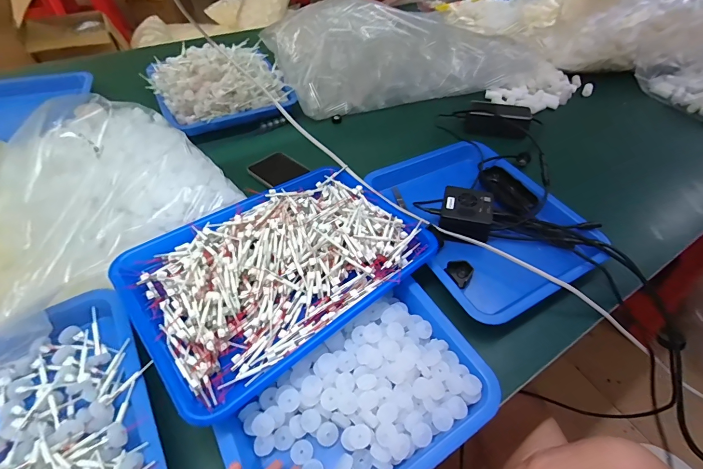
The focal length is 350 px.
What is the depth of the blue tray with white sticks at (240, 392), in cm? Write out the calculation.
Edge pixels: (155, 370), (429, 231)
Actual span ≈ 38.8 cm
Apparent span = √((429 - 155)² + (370 - 231)²) = 307 px
Depth = focal length · actual span / apparent span = 350 · 38.8 / 307 = 44.2 cm
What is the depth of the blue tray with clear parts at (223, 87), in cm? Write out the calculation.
Edge pixels: (157, 102), (278, 70)
Actual span ≈ 27.0 cm
Apparent span = √((278 - 157)² + (102 - 70)²) = 125 px
Depth = focal length · actual span / apparent span = 350 · 27.0 / 125 = 75.6 cm
